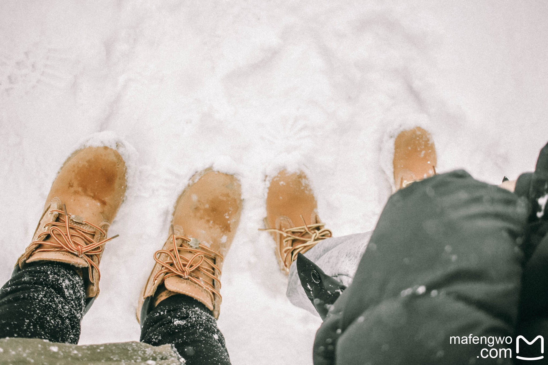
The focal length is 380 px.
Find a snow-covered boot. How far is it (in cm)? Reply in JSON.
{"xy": [80, 213], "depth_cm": 58.7}
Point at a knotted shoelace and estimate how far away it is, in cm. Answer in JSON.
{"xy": [71, 242], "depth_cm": 53.3}
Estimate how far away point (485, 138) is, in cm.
64.1
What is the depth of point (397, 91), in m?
0.643
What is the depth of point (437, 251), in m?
0.259
